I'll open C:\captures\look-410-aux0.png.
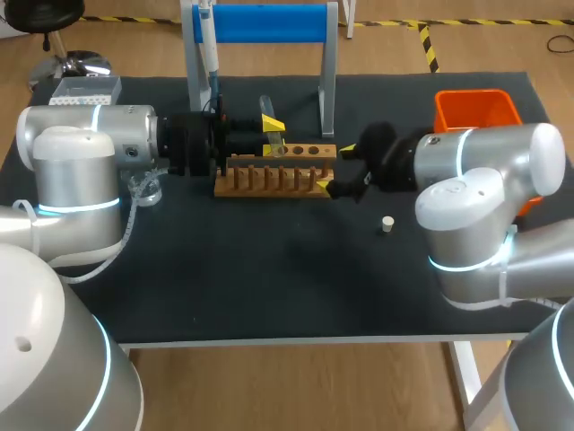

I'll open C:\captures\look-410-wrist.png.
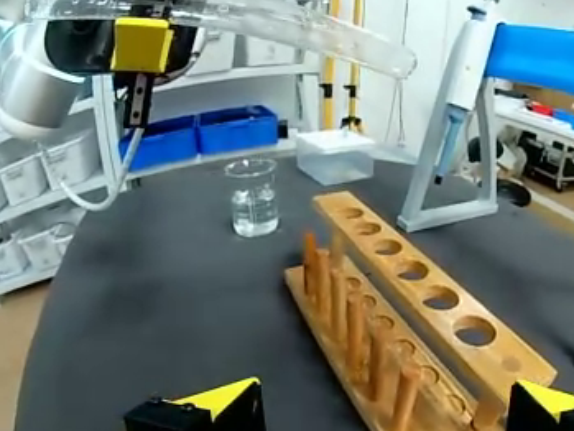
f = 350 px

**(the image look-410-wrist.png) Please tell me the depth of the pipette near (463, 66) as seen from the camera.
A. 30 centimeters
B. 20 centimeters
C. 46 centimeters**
A

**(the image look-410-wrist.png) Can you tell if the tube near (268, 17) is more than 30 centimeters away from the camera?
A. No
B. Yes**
A

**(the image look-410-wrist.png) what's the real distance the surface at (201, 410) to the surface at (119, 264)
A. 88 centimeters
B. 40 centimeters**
B

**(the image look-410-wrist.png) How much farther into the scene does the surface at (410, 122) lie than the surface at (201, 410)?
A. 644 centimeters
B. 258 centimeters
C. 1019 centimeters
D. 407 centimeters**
B

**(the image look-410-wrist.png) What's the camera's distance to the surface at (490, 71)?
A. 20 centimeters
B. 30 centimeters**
B

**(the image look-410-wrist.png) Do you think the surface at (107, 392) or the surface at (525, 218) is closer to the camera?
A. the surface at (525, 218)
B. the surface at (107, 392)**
B

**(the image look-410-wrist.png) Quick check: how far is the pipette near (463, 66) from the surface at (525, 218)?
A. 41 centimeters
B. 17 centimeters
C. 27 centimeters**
C

